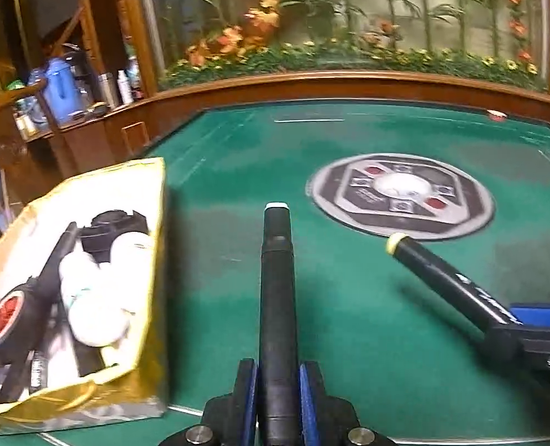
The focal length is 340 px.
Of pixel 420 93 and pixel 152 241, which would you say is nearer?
pixel 152 241

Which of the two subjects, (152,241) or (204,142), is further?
(204,142)

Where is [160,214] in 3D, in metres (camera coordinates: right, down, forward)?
(-0.091, -0.008, 0.261)

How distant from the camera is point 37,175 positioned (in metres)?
0.887

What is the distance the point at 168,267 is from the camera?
267 mm

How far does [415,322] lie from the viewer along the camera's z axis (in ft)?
0.629

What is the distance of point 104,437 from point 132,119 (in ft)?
4.963

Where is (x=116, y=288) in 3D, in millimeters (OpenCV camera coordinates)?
(-99, 38, 192)

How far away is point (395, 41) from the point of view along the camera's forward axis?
1.156 m

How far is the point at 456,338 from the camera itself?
0.577ft

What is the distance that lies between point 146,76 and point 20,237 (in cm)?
130.7

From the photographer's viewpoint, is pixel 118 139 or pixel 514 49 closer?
pixel 514 49

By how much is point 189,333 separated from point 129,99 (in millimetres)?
1524

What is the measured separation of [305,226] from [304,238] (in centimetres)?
1.9

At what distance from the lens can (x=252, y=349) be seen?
18.9 centimetres

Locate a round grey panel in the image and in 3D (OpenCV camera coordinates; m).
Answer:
[402,194], at (0.127, -0.032, 0.326)

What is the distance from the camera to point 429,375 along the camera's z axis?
0.519ft

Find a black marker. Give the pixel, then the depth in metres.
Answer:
(275, 297), 0.142 metres

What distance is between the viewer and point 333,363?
175mm

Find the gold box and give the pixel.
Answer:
(150, 310)
